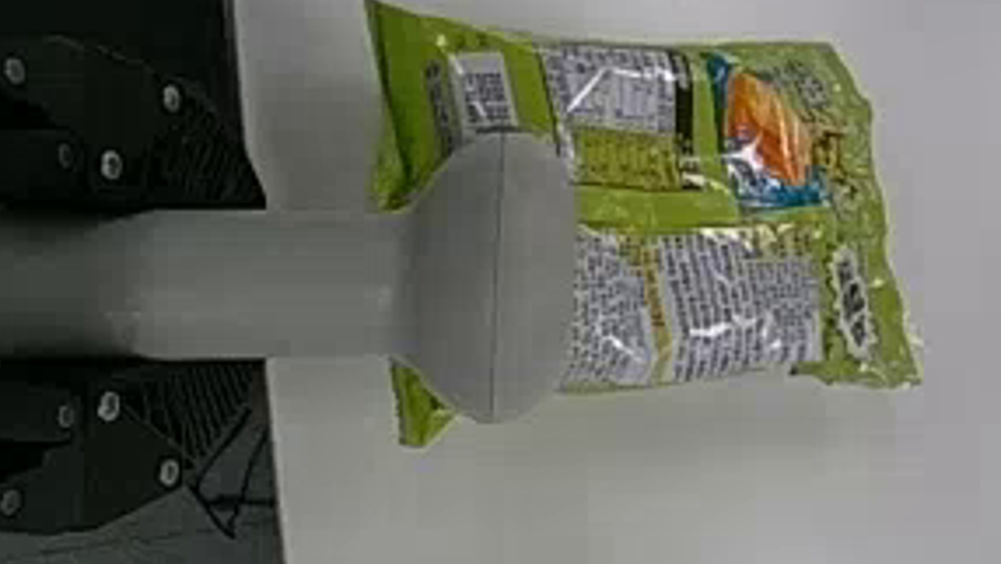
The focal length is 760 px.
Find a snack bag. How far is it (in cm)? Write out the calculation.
Position in the image: (708, 134)
Edge pixels: (638, 47), (643, 387)
Span in pixels = sqrt((643 - 638)**2 + (387 - 47)**2) = 340 px
True span ~ 13.4 cm
Distance from the camera = focal length * true span / span in pixels = 760 * 13.4 / 340 = 30.0 cm
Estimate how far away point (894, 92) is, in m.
0.422
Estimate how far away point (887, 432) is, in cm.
36.3
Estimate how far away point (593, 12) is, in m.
0.362
